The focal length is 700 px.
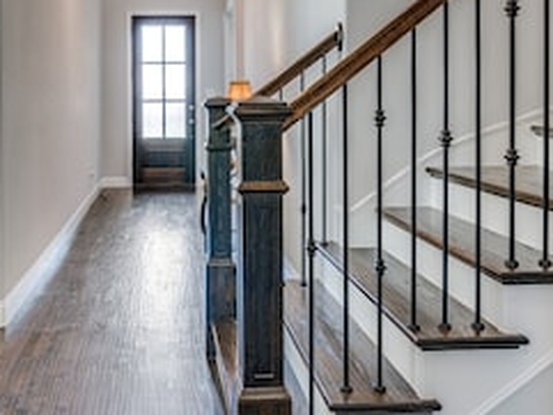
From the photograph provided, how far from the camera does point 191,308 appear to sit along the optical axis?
4046mm

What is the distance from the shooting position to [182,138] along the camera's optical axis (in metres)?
9.16

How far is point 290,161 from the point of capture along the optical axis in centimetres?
437

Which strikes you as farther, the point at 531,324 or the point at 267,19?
the point at 267,19

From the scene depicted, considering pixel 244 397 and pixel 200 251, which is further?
pixel 200 251

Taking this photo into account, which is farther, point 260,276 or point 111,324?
point 111,324

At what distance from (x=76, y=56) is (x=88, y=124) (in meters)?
1.42

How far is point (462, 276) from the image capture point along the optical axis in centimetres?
237

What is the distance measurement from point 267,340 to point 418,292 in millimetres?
741

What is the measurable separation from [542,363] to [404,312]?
0.38m

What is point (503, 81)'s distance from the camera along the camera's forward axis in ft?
9.93

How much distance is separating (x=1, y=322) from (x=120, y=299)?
0.76 m

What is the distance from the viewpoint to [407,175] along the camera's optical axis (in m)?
3.11

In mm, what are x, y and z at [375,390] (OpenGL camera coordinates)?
(260, -495, -2106)

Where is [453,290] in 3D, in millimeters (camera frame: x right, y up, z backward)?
(548, -246, -2394)

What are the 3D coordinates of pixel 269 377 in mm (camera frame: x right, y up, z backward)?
(-30, -431, -1929)

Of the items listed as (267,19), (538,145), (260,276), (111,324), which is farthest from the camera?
(267,19)

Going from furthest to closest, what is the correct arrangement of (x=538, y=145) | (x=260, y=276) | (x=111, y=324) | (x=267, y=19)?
(x=267, y=19), (x=111, y=324), (x=538, y=145), (x=260, y=276)

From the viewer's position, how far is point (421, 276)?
8.65 feet

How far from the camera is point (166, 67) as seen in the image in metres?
9.06

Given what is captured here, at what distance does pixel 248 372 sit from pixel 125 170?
7.51 metres

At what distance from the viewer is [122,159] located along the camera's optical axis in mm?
9080

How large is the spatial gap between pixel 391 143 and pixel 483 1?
2.35 ft
